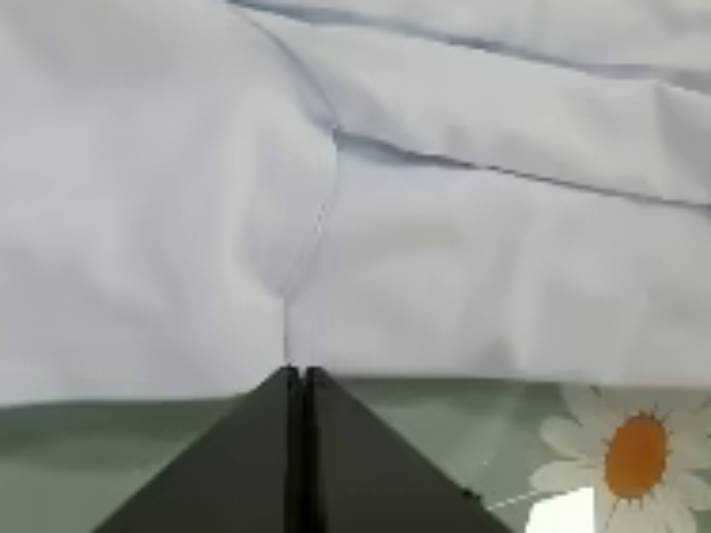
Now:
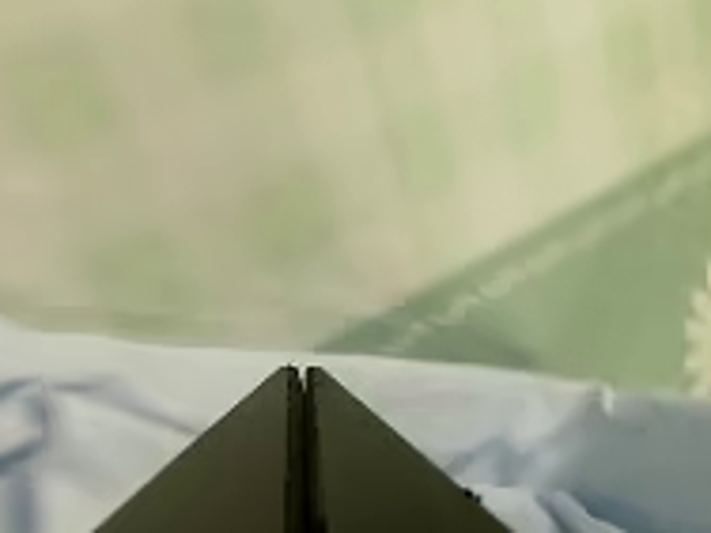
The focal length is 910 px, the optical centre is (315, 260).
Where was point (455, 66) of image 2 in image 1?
out of view
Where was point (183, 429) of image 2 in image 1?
[504, 173]
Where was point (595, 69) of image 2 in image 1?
out of view
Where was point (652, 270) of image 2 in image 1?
out of view
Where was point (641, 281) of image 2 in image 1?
out of view
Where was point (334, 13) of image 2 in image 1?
out of view
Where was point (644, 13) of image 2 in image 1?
out of view
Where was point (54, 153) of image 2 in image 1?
out of view
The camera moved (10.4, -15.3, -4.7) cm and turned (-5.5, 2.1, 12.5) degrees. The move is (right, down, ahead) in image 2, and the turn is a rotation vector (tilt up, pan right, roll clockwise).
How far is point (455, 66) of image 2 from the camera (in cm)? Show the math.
In image 1: out of view, so can't triangulate
Depth: about 44.8 cm
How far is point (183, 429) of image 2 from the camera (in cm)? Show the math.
In image 1: (504, 173)
Lens distortion: small
Without the rotation = (504, 173) rotated by (5.5, -2.1, -12.5) degrees = (439, 49)
Parallax in y = 49 - 429 = -380 px
Pixels from centre = 49 - 260 = -211 px
Depth = (focal length * move down - pixels from centre * move ahead) / parallax = (910 * (-15.3) - (-211) * (-4.7)) / (-380) = (-13923 - 991.7) / (-380) = -14914.7 / (-380) = 39.2 cm
